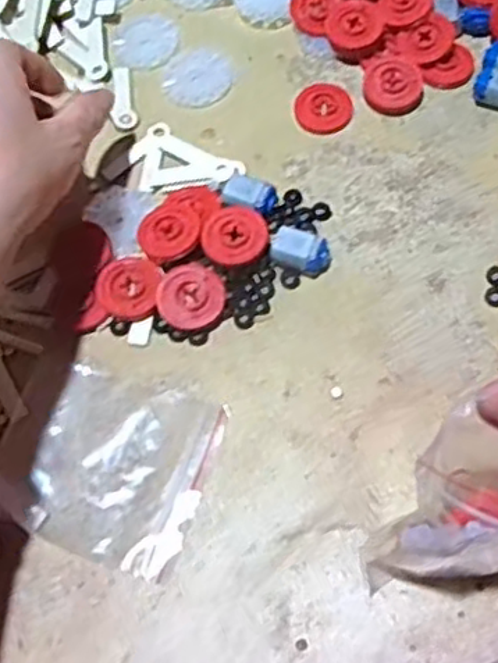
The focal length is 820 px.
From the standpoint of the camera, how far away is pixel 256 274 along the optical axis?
1.344 ft

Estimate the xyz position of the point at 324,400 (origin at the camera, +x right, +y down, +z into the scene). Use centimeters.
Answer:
(3.6, 3.1, 38.2)

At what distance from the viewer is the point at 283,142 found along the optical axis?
1.453ft

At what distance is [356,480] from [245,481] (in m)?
0.05

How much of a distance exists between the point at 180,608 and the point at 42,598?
5.9 centimetres

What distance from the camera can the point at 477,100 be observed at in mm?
433

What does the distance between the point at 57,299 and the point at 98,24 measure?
18.1cm

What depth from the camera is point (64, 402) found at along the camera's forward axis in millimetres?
399

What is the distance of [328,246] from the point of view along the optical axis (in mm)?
411

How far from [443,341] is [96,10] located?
28.8cm

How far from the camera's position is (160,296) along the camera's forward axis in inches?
15.69

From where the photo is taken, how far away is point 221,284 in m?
0.40

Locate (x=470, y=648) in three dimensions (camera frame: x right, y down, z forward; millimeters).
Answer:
(88, 123, 332)

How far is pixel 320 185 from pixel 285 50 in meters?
0.10

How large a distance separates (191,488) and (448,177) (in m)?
0.20

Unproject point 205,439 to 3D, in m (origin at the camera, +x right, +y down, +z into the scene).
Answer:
(-0.019, 0.048, 0.385)

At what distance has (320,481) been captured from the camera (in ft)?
1.21

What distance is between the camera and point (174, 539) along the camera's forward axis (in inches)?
14.56
